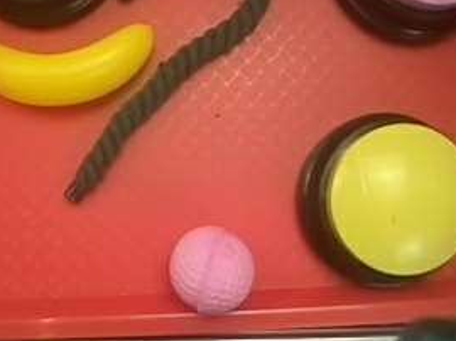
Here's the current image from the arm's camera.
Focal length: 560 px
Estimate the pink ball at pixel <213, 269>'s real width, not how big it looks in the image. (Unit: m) 0.040 m
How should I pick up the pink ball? Grip it gently on opposite sides around its middle so it doesn't roll away.
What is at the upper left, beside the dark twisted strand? A yellow toy banana
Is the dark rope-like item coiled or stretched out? Stretched out, slightly curved
